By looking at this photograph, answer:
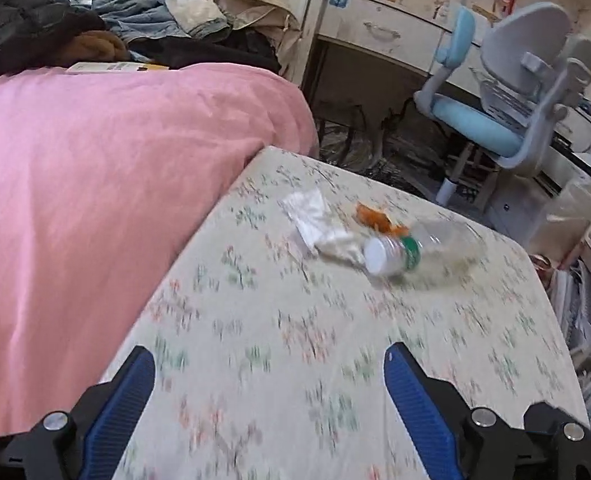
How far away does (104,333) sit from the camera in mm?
212

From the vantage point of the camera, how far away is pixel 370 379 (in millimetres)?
253

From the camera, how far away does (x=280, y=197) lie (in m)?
0.42

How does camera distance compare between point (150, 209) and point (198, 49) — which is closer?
point (150, 209)

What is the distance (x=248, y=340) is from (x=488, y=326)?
276mm

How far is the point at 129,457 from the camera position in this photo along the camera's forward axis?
153 mm

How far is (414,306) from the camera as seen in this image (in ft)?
1.11

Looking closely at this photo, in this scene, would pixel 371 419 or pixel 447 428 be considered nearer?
pixel 447 428

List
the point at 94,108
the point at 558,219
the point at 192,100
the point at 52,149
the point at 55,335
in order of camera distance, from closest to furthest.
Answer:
the point at 55,335
the point at 52,149
the point at 94,108
the point at 192,100
the point at 558,219

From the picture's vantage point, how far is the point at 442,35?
3.169ft

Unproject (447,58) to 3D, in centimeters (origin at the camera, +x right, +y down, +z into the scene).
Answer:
(40.1, -47.5, 74.7)

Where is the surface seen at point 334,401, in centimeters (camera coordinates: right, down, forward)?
(3.0, 11.6, 23.0)

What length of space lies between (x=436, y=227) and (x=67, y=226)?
1.202 feet

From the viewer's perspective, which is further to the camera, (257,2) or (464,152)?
(464,152)

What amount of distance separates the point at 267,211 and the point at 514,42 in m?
0.80

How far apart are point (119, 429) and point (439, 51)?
1.00 metres

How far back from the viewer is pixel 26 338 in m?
0.16

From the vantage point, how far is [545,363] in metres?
0.32

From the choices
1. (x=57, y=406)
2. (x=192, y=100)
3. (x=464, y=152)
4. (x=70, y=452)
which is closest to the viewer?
(x=70, y=452)

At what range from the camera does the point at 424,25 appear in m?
0.96

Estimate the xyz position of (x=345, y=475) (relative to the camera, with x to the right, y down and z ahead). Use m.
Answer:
(0.035, 0.151, 0.184)

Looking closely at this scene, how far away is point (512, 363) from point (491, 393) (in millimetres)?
64

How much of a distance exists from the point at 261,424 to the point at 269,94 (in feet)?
1.98
